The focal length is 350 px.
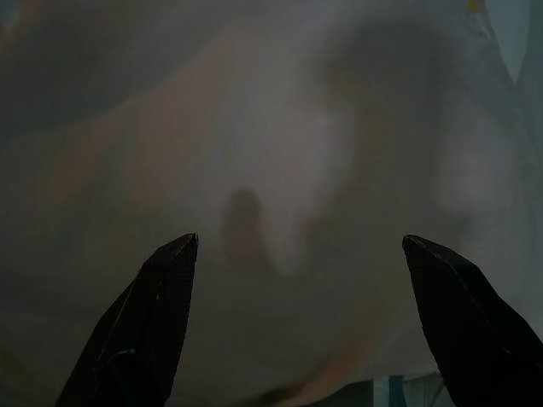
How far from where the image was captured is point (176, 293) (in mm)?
89

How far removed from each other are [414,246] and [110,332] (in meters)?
0.083

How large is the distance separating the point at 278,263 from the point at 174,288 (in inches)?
4.58

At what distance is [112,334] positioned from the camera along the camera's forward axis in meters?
0.068

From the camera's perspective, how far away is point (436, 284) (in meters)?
0.090

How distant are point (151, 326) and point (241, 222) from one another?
0.416 feet

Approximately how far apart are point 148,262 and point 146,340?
0.071ft

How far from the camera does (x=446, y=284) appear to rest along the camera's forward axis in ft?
0.280

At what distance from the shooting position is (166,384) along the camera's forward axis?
0.079 metres

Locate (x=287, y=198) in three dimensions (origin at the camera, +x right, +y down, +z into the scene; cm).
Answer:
(0.9, -0.3, 19.5)

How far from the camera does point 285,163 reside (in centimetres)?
19.2

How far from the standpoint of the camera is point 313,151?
191 mm

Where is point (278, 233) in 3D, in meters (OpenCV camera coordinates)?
(0.004, 0.017, 0.198)

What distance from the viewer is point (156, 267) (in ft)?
0.272

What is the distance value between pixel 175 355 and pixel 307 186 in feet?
0.409

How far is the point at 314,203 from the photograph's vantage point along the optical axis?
0.635ft

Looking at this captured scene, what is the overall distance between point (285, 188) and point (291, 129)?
0.107 feet

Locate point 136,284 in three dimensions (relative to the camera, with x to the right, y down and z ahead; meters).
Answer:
(-0.030, 0.018, 0.078)
